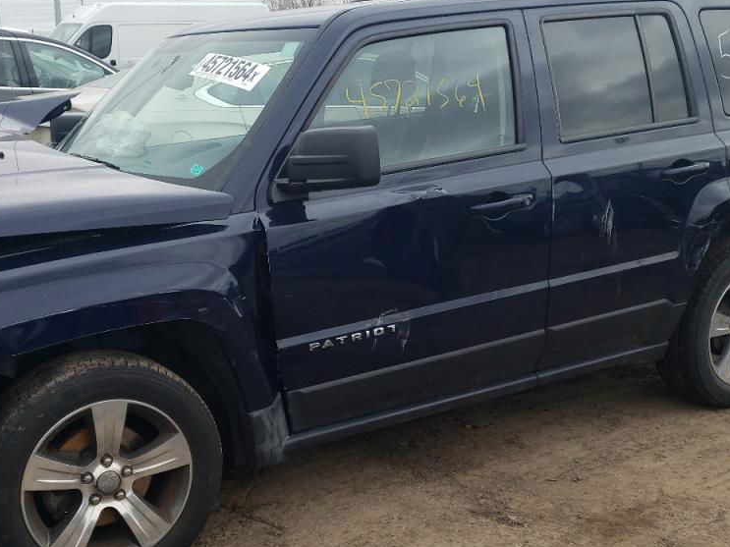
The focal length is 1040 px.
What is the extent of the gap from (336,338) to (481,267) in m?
0.69

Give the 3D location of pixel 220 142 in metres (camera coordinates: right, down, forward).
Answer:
(-0.52, -0.47, 3.75)

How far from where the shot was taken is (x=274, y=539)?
379 centimetres

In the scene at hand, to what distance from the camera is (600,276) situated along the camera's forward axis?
442 centimetres

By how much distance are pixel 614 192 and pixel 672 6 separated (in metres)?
1.00

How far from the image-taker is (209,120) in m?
3.89

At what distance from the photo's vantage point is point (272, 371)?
362cm

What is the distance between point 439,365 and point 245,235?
0.99 meters

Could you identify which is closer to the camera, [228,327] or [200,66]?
[228,327]

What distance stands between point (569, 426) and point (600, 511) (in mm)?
912

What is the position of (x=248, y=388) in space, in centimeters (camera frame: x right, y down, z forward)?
(-40, 39, 354)

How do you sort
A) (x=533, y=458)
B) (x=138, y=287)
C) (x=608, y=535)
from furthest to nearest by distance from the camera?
(x=533, y=458), (x=608, y=535), (x=138, y=287)

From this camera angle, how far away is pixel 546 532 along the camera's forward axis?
3.85 meters

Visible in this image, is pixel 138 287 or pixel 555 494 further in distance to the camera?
pixel 555 494

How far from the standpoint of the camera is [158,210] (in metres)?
3.36

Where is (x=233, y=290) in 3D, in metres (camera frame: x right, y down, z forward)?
(-0.44, 0.06, 3.45)

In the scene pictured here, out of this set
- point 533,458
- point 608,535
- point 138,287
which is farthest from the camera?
point 533,458

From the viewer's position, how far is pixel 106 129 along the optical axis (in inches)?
168

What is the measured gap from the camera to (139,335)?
3.48 m

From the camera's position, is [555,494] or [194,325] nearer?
[194,325]

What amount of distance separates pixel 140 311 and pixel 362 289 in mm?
854

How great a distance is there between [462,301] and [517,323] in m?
0.33

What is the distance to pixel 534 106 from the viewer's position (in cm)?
423
